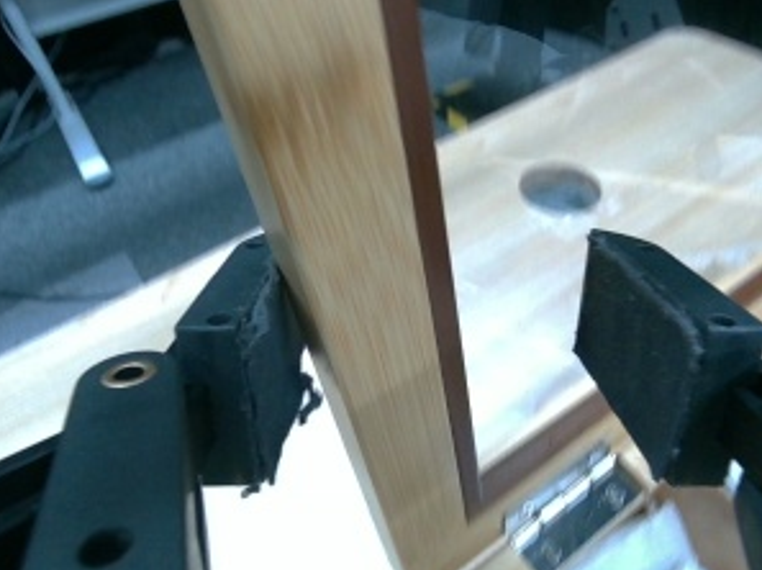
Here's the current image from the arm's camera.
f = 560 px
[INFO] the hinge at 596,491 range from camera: 5.8 inches
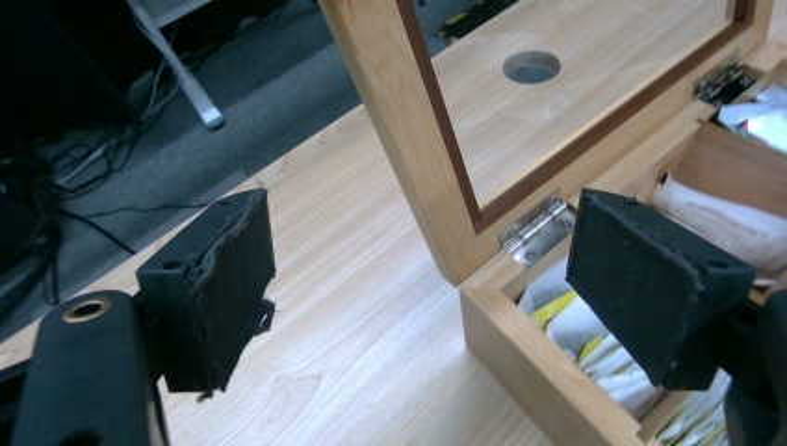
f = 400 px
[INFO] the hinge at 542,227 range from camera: 7.2 inches
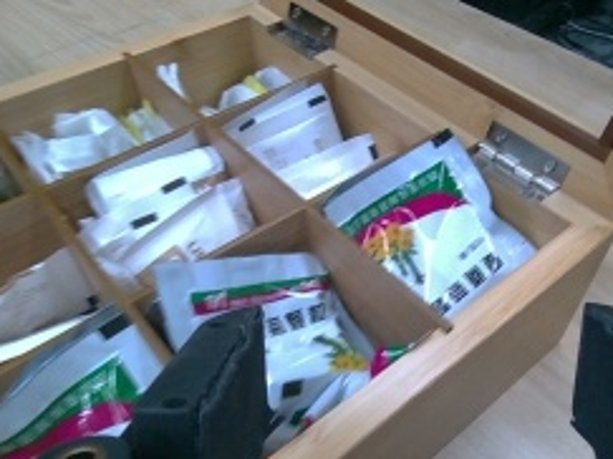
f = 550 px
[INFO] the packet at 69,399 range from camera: 6.2 inches
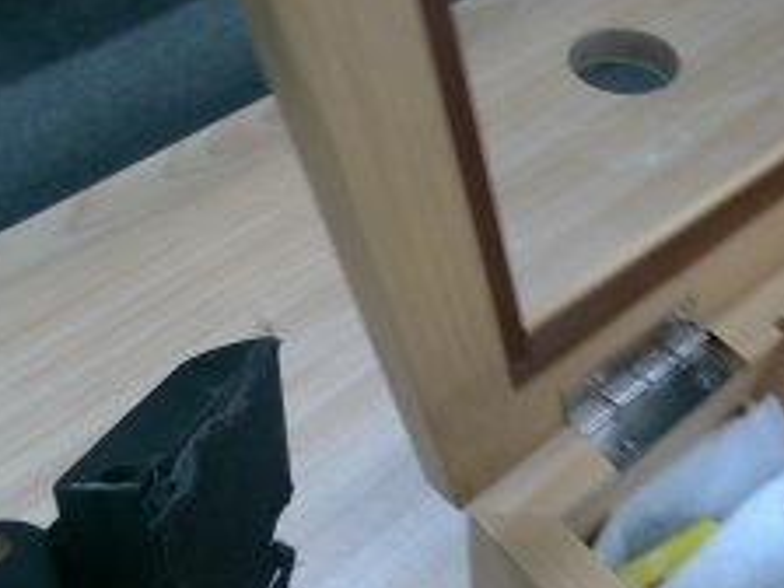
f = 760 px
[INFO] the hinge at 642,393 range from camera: 6.1 inches
